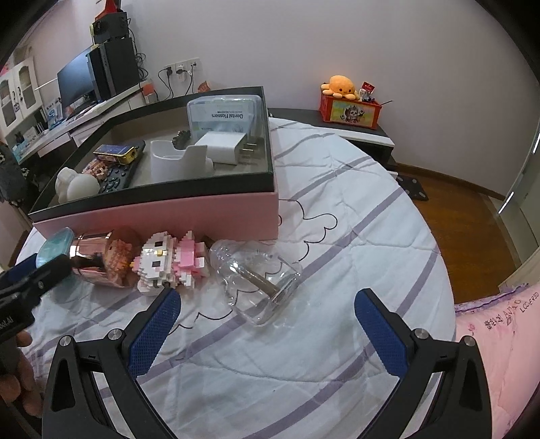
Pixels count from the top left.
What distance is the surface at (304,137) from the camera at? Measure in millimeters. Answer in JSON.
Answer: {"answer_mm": 253}
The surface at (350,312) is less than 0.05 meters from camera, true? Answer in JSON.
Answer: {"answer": false}
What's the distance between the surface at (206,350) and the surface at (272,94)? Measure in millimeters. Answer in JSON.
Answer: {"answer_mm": 1354}
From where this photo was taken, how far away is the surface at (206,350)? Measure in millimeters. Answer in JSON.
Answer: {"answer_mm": 108}
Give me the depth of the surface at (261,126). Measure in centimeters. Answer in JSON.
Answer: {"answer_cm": 22.4}
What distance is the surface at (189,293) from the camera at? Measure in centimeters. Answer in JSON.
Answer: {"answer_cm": 13.2}
